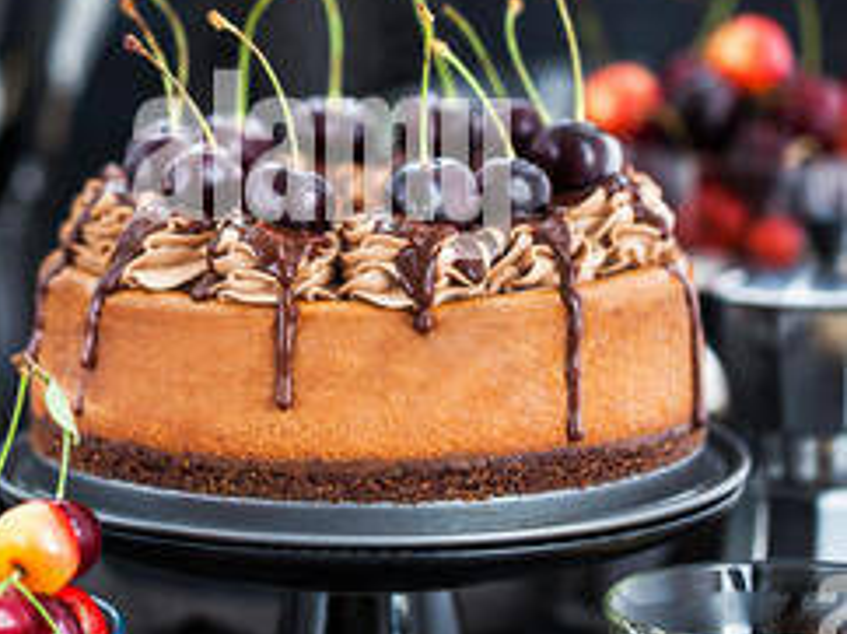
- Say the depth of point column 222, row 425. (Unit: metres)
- roughly 0.799 metres
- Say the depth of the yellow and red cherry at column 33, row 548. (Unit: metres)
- roughly 0.720 metres
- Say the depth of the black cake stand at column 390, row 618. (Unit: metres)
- roughly 0.861 metres
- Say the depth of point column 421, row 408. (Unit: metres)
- roughly 0.791 metres
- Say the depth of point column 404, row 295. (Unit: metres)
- roughly 0.789 metres
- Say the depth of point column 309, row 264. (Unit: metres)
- roughly 0.794 metres
